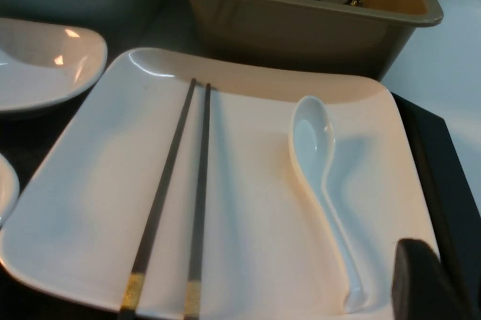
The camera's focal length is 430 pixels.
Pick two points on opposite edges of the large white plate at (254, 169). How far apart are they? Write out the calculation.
Actual size: about 24.7 cm
Opposite edges: (40, 166), (430, 222)
Apparent size = sqrt((430 - 40)^2 + (222 - 166)^2) = 394 px
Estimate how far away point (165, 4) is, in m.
0.468
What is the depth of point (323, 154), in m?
0.327
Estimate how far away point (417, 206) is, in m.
0.298
